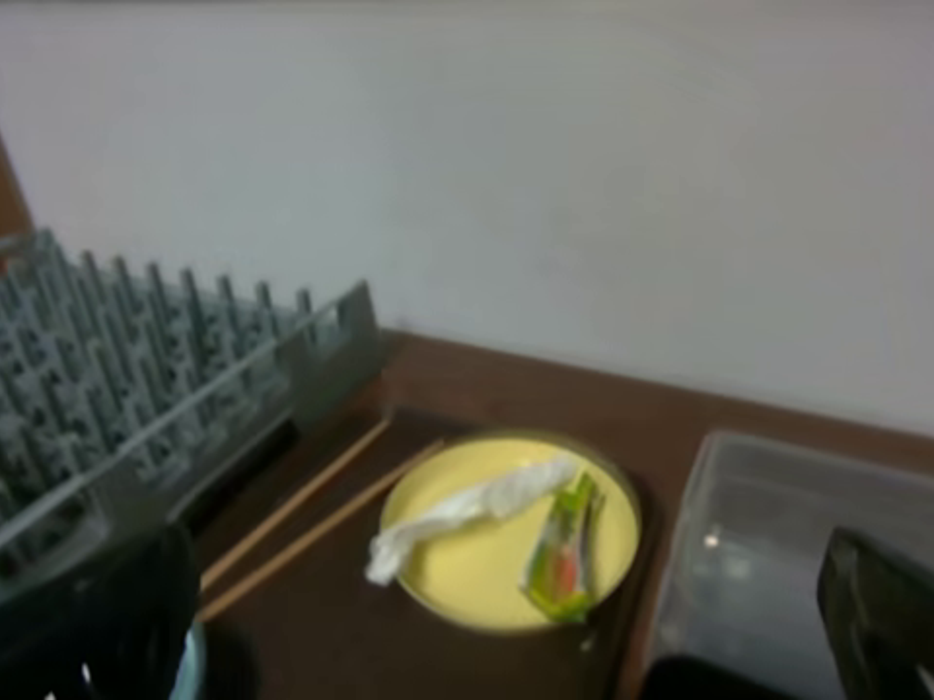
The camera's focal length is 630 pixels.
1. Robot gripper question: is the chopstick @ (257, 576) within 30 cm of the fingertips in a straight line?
no
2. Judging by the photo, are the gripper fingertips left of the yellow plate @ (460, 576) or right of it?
right
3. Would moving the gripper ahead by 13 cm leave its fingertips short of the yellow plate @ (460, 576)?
yes
